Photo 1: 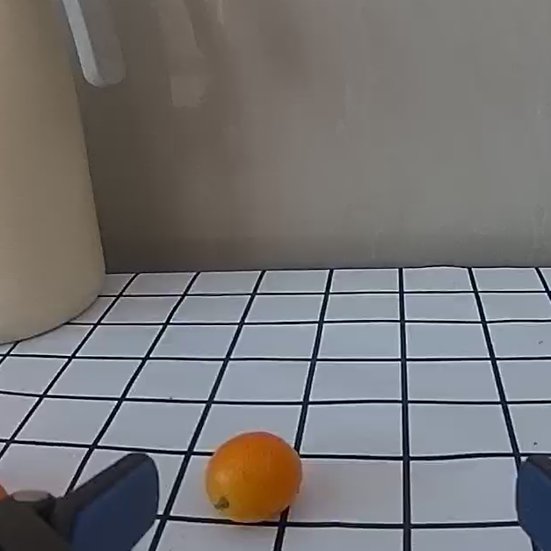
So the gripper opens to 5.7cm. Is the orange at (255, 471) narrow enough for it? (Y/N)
Y

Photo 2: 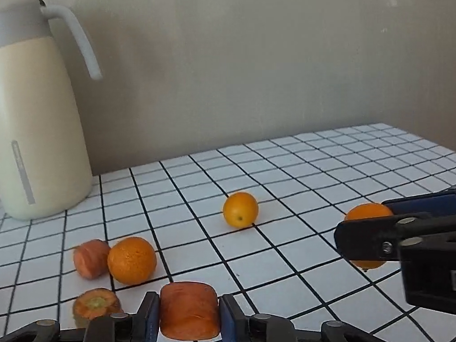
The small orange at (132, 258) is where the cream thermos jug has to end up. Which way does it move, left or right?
right

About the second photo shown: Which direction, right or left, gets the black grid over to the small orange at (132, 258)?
right

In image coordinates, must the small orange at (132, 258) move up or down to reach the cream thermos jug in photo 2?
up

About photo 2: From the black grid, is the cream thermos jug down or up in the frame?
up

